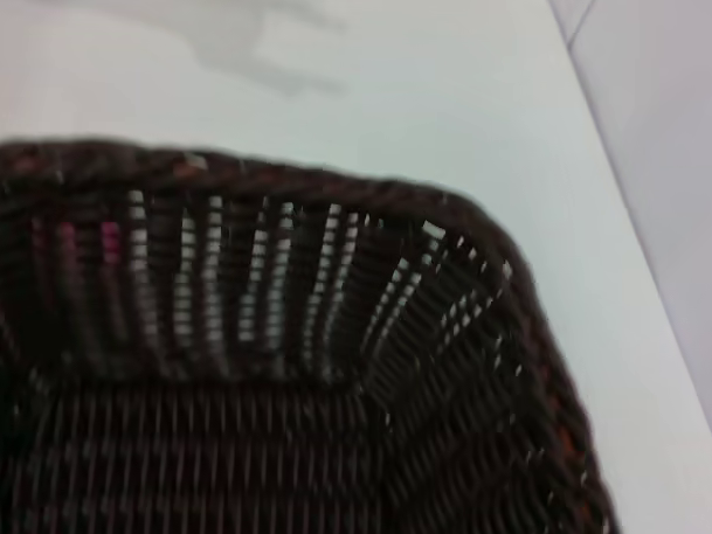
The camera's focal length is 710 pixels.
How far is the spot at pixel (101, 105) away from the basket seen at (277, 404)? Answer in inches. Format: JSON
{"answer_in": 8.8}
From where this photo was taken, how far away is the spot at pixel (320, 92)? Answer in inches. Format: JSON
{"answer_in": 19.2}
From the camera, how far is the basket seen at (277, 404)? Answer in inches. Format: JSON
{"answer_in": 13.4}
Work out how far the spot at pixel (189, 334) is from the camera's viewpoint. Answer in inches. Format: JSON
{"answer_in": 12.8}
